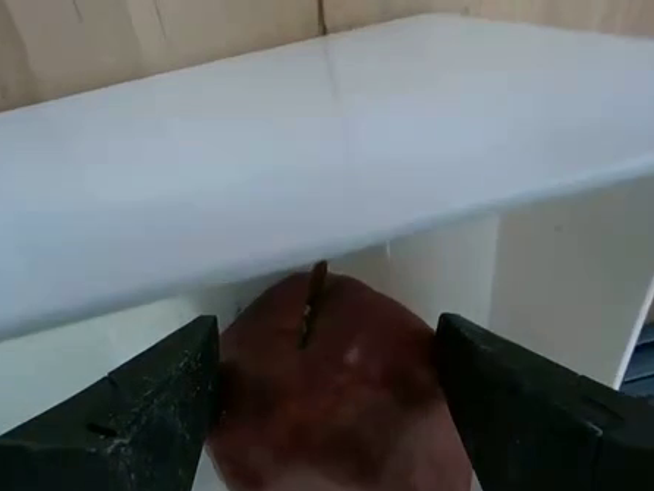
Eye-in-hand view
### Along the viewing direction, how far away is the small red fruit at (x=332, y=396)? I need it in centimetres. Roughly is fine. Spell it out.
Nine centimetres

